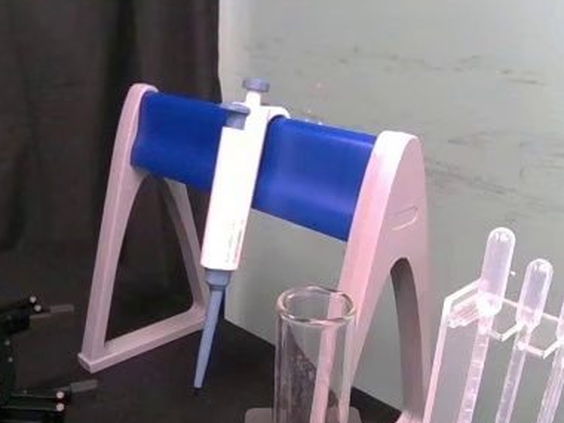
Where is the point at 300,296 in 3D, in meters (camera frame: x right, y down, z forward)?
(0.004, 0.020, 0.137)

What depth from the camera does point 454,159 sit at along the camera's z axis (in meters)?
0.771

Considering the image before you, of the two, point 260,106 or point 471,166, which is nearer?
point 260,106

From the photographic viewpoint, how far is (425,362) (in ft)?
1.503

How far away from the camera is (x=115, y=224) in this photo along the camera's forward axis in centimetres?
54.6

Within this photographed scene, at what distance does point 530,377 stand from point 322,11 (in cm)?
57.4

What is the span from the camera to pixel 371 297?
37.0 centimetres

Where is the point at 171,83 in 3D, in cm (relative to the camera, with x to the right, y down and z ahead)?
(-16.9, -19.4, 89.7)

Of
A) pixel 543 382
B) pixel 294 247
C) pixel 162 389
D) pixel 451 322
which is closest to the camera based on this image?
pixel 451 322

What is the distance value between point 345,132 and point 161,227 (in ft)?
2.251

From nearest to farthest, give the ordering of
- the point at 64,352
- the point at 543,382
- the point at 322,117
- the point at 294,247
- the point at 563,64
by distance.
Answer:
1. the point at 64,352
2. the point at 563,64
3. the point at 543,382
4. the point at 322,117
5. the point at 294,247

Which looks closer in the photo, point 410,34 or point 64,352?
point 64,352

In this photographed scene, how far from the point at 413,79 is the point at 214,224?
0.462m

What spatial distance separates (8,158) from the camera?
2.591 ft

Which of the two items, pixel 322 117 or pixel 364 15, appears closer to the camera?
pixel 364 15

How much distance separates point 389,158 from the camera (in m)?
0.353

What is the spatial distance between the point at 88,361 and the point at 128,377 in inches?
1.74

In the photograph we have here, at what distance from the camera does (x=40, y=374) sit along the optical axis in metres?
0.556

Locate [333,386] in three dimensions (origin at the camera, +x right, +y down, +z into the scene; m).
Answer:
(0.012, 0.040, 0.132)

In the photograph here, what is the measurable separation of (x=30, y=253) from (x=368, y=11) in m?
0.573

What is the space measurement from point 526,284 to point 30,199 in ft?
2.316

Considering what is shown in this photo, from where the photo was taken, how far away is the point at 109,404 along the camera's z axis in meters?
0.525

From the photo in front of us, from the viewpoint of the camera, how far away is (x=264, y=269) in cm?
103.6
